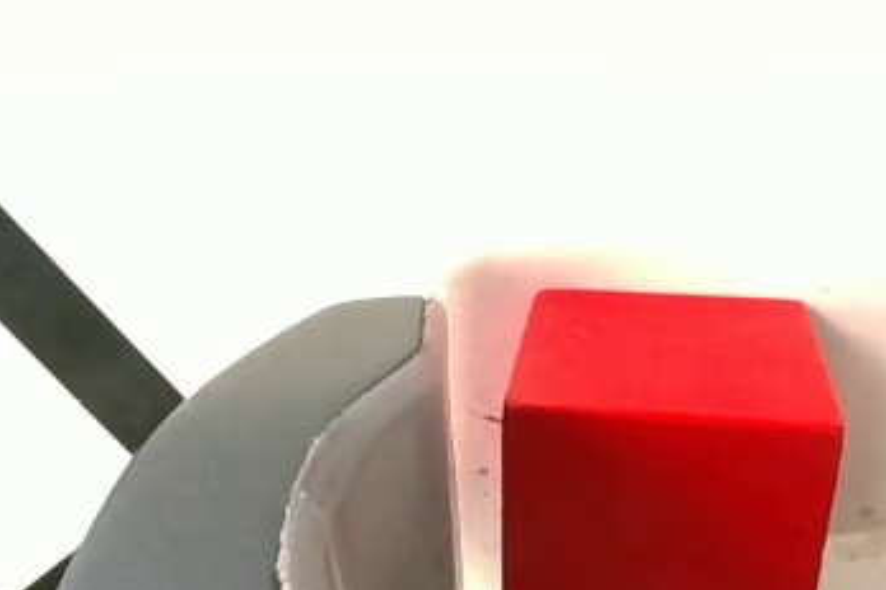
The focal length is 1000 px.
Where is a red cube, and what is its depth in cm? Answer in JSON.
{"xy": [673, 423], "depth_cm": 11.6}
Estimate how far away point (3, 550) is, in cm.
20.5
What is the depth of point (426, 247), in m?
0.16
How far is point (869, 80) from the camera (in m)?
0.13
